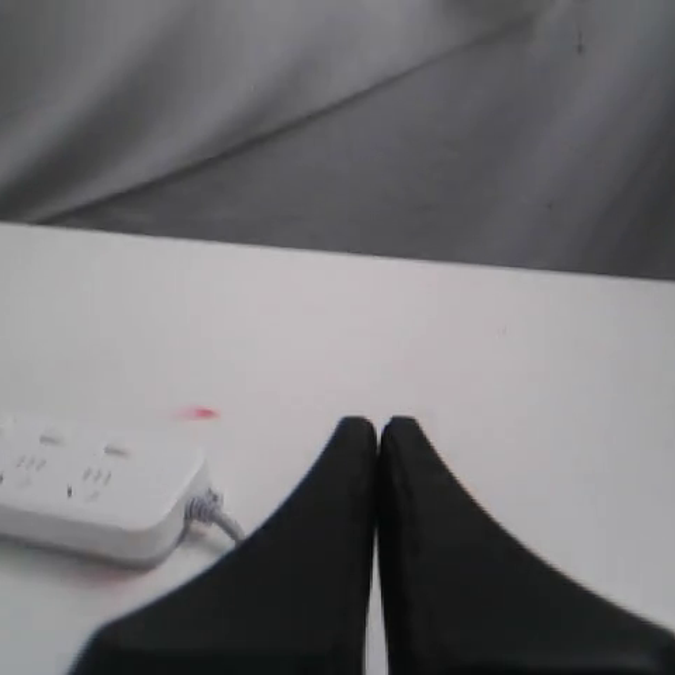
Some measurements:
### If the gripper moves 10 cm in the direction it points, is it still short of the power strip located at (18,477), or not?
yes

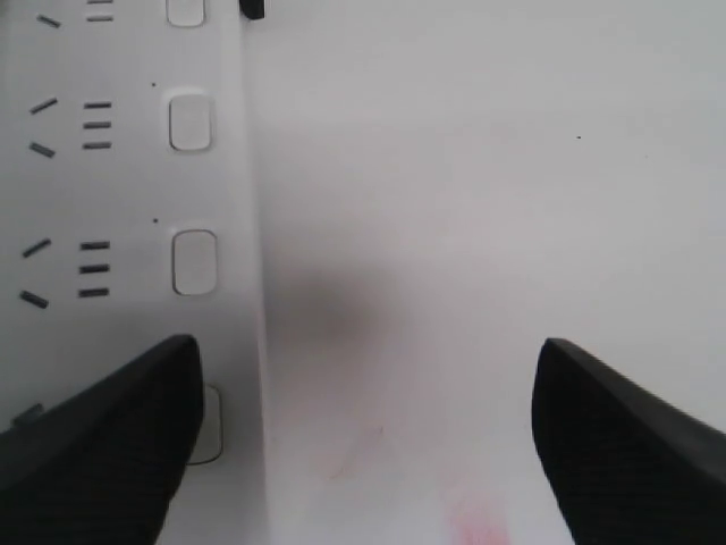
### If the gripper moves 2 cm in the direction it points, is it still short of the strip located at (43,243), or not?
yes

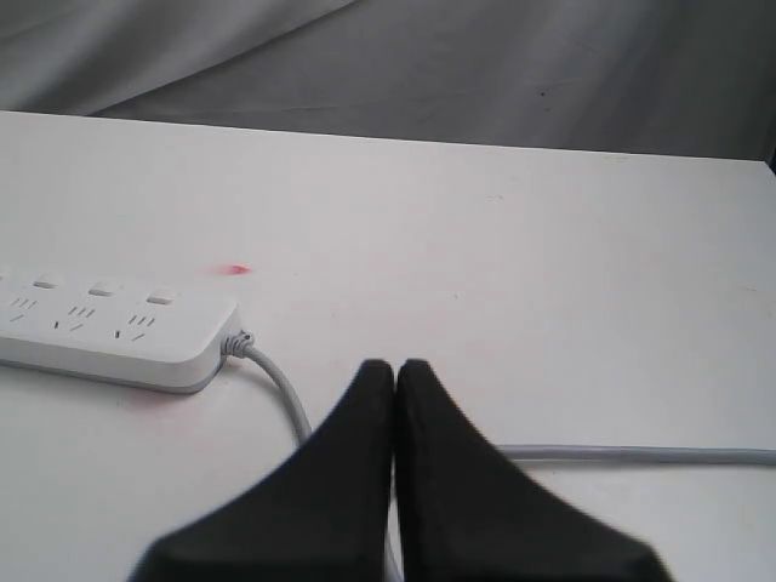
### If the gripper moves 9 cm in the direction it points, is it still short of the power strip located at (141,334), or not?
yes

